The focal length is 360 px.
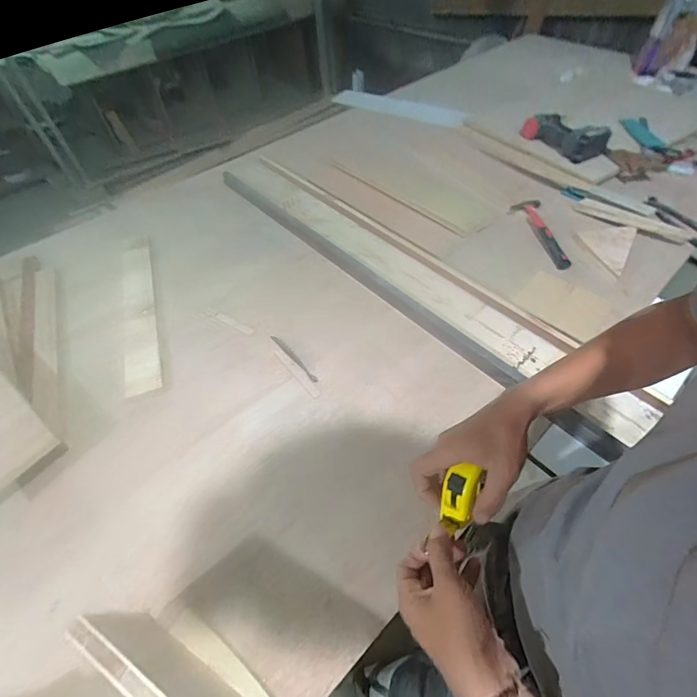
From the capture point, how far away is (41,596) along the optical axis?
1.710ft

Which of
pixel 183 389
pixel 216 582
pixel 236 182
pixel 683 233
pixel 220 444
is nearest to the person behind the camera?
pixel 216 582

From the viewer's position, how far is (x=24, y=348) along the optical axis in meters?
0.776

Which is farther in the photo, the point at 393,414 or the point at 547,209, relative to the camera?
the point at 547,209

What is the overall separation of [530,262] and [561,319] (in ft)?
0.574

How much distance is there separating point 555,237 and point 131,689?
108.3 centimetres

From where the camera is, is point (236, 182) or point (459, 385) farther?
point (236, 182)

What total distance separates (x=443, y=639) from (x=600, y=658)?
0.103 m

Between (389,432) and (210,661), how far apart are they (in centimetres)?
39.6

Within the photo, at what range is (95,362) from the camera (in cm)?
76.6

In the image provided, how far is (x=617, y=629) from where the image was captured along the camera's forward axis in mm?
240

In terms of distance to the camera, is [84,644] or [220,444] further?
[220,444]

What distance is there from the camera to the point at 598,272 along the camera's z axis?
83.0 centimetres

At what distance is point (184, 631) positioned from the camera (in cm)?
46.5

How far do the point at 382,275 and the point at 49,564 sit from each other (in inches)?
31.45

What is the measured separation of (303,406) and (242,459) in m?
0.141

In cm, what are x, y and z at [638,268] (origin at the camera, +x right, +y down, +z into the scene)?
(66.7, -18.4, 83.1)

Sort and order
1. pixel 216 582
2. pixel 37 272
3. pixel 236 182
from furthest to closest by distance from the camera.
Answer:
pixel 236 182, pixel 37 272, pixel 216 582

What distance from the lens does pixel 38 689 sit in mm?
460

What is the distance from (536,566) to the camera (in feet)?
1.012

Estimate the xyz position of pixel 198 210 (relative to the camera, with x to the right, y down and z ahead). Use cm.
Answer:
(-46.4, -42.8, 111.9)

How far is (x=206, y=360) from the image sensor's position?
2.470 feet

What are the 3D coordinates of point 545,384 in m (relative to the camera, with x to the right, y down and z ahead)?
(0.207, 0.038, 0.379)
